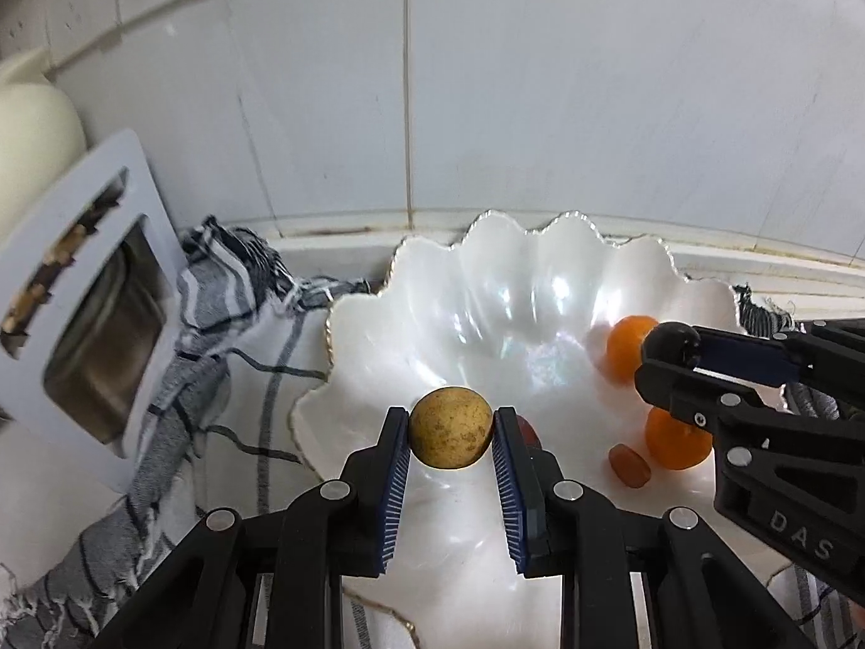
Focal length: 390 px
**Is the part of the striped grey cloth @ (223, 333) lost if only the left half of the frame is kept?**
No.

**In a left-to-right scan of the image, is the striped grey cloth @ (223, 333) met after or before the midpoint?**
Before.

